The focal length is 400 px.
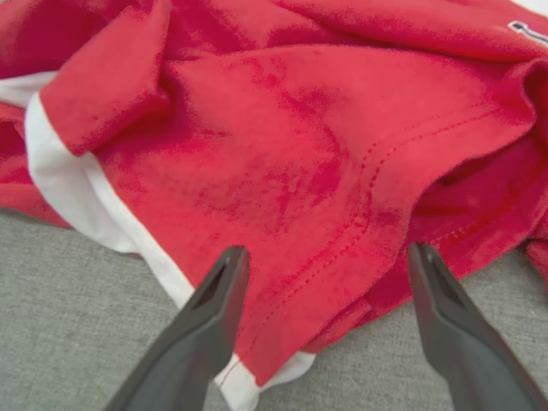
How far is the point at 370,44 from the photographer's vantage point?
0.131 metres

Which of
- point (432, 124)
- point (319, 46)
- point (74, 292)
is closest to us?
point (432, 124)

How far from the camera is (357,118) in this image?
11.0cm

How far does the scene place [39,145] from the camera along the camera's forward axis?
0.419 ft

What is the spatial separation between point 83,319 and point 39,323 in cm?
1.8

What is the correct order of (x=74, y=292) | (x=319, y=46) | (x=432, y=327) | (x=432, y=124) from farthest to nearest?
(x=74, y=292), (x=319, y=46), (x=432, y=124), (x=432, y=327)

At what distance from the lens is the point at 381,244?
104mm

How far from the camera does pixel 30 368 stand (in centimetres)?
14.2

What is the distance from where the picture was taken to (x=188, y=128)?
13.2cm

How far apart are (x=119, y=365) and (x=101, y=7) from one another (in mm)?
120

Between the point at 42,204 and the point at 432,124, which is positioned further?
the point at 42,204

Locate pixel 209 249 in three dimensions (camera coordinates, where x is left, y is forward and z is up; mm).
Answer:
(20, 127, -14)

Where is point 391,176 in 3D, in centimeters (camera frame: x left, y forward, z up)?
(-3.0, 9.8, 0.7)

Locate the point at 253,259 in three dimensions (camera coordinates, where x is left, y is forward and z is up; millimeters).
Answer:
(6, 122, -17)

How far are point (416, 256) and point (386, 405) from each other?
0.047m

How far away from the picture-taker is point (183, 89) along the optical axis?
0.429 feet

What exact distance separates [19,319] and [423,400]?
0.145 meters

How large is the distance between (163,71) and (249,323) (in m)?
0.085

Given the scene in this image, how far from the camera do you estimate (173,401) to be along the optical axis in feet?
0.219

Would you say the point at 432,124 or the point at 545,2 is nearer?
the point at 432,124

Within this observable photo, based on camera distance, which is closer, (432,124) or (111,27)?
(432,124)

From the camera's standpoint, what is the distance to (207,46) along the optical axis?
145mm

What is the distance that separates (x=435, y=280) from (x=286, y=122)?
0.064m
